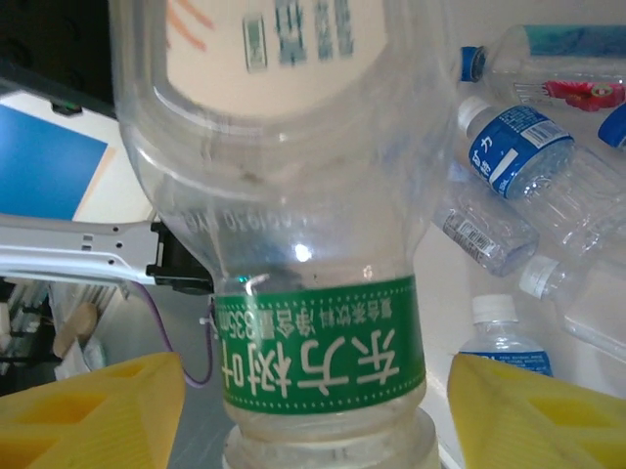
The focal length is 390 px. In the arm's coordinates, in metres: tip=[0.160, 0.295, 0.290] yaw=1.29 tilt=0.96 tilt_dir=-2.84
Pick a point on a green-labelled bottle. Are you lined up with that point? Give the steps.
Green-labelled bottle: at (313, 371)
Spot straight below the gripper: (316, 371)
Offset right in the picture ~ 0.011 m
Offset up in the picture ~ 0.001 m
Picture right, in the arm's axes = (cos(yaw), sin(yaw)) = (cos(1.29), sin(1.29)) = (0.277, 0.961)
Picture up, in the arm's axes = (-sin(yaw), cos(yaw)) = (-0.961, 0.277)
Move = offset right * picture right + offset up * picture up = 0.011 * (0.277, 0.961) + 0.001 * (-0.961, 0.277) = (0.002, 0.011) m
Target = tip + move = (0.160, 0.295) + (0.002, 0.011) = (0.162, 0.306) m
Distance to move = sqrt(0.002**2 + 0.011**2) = 0.011 m
Lined up (within 0.02 m)? 0.011 < 0.02, so yes
